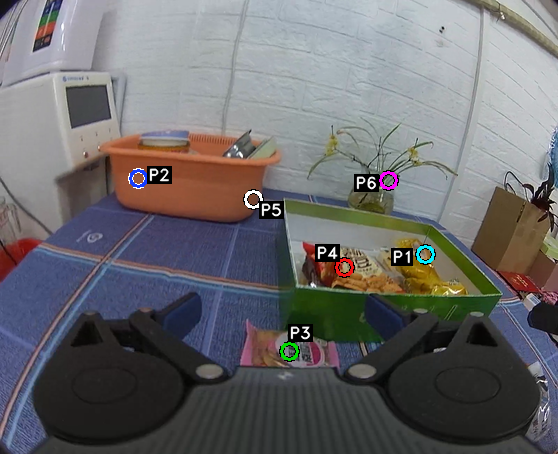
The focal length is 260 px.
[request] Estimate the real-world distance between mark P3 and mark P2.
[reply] 357 mm
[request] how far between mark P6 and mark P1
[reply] 251 mm
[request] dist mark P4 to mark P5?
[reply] 232 mm
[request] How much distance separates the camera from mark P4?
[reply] 258 mm
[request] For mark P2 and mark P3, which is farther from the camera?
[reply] mark P2
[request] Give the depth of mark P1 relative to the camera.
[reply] 333 mm
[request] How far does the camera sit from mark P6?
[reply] 536 mm
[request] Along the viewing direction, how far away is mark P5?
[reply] 437 mm
